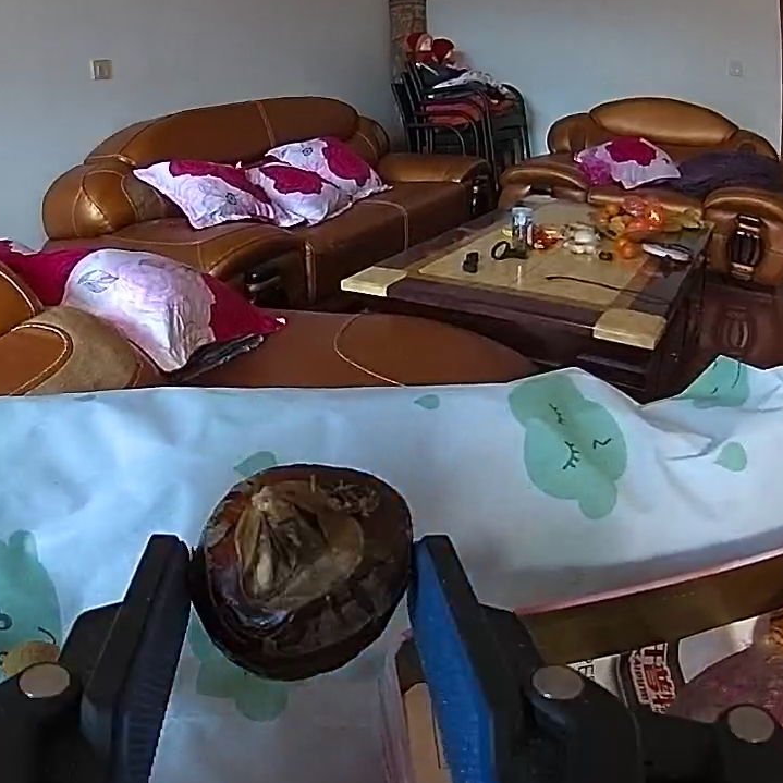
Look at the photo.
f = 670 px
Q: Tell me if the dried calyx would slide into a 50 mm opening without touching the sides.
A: yes
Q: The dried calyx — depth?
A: 107 mm
